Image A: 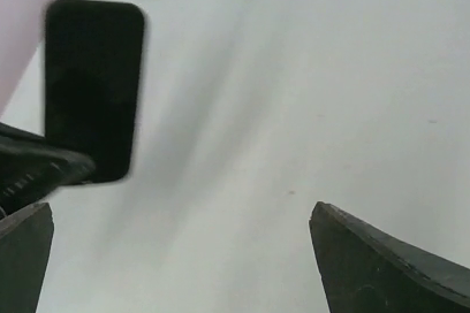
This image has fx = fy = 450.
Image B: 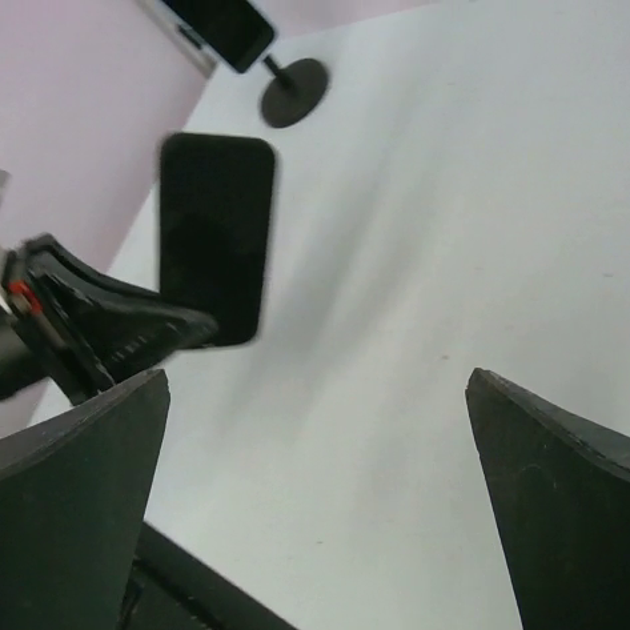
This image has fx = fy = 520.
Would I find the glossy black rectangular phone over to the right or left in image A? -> Left
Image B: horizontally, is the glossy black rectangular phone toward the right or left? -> Left
